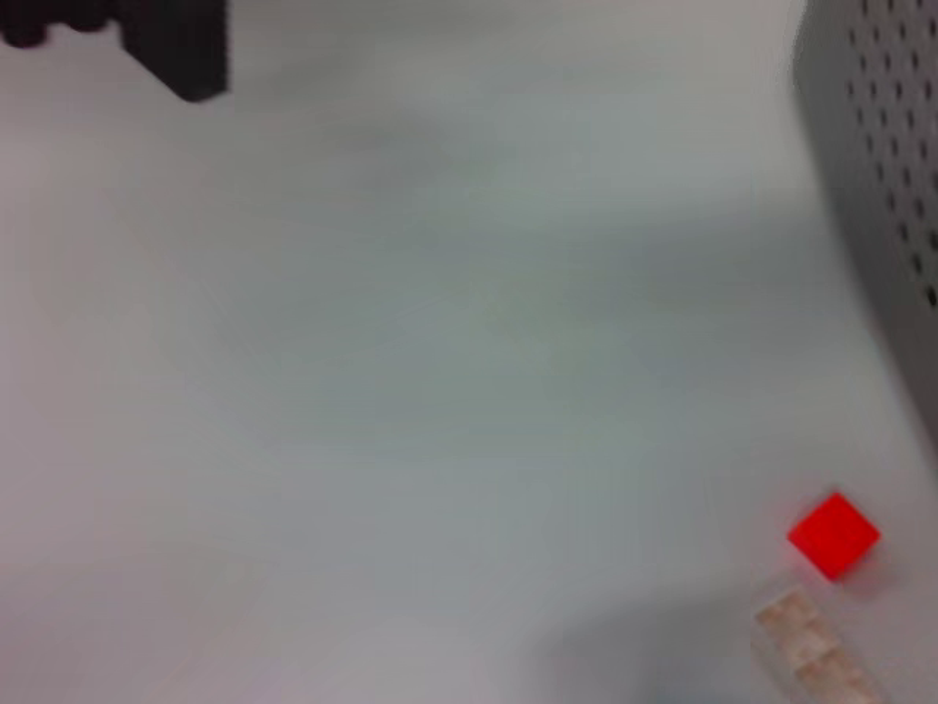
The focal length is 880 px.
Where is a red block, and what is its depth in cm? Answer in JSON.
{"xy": [833, 531], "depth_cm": 23.2}
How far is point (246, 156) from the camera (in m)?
0.31
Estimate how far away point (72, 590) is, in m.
0.24
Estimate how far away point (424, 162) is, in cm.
30.3
